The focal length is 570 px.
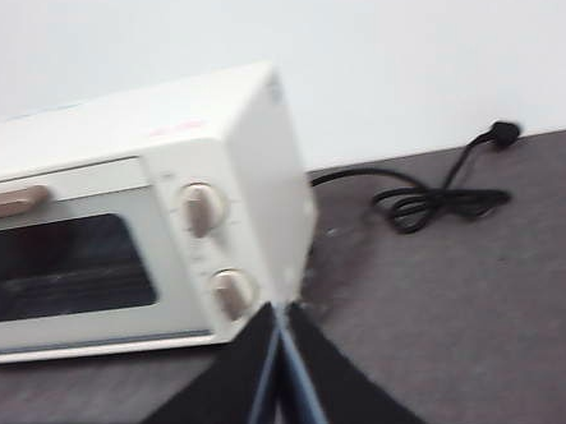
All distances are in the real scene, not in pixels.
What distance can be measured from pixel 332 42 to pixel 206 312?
16.69 inches

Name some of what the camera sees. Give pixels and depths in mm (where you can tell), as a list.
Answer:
- oven [95,226]: 447 mm
- cord [438,192]

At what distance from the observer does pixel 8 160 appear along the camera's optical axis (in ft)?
1.522

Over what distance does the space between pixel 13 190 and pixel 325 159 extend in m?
0.479

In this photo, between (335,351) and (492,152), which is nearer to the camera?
(335,351)

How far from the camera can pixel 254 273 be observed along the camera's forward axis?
44.3 cm

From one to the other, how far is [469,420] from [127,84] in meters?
0.633

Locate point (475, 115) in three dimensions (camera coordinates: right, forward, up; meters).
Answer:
(0.255, 0.763, 0.128)

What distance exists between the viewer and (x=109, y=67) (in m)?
0.801

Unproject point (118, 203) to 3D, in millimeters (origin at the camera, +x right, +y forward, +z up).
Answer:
(-123, 431, 6)

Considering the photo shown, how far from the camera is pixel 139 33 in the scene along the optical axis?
0.770 m

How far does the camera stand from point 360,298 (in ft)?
1.758

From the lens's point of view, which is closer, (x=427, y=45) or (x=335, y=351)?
(x=335, y=351)

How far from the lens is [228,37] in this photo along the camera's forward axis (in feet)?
2.476

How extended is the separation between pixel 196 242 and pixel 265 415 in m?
0.338

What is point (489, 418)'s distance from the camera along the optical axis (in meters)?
0.384

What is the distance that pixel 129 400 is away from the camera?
48.6 centimetres
